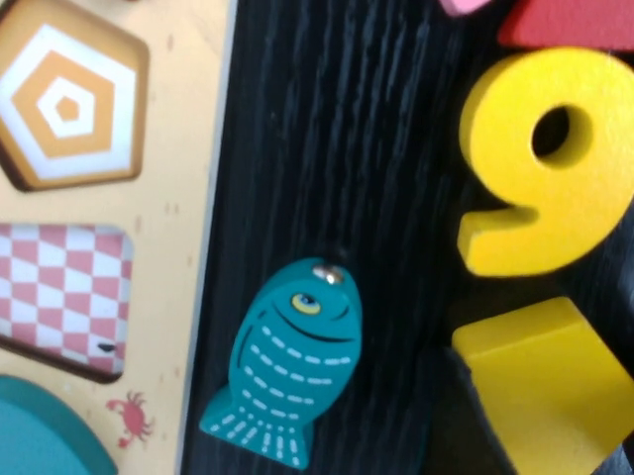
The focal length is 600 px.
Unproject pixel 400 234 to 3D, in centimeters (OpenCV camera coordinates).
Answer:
(1.5, -0.2, 11.2)

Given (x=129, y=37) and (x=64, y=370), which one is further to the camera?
(x=64, y=370)

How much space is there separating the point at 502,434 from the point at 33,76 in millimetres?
107

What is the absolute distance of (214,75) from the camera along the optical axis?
0.344ft

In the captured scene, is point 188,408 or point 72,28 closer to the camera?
point 72,28

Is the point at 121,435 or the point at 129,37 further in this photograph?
the point at 121,435

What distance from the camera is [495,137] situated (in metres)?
0.100

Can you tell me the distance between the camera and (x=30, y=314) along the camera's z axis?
12.4cm

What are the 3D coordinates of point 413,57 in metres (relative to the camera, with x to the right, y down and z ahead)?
(0.016, -0.032, 0.103)

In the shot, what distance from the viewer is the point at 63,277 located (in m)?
0.121

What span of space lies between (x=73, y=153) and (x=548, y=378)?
95 millimetres

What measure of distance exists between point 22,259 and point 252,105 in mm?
56

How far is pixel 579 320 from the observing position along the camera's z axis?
10.7cm

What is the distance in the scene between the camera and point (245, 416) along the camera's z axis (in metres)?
0.119

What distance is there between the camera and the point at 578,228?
0.103 metres

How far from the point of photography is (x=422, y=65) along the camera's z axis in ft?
0.339

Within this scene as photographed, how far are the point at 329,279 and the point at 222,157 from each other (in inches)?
1.17

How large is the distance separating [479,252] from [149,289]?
63 millimetres

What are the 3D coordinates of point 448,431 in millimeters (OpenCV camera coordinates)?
(17, 26, 82)

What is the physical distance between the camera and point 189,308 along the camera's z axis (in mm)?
118

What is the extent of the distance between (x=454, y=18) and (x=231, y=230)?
2.13 inches
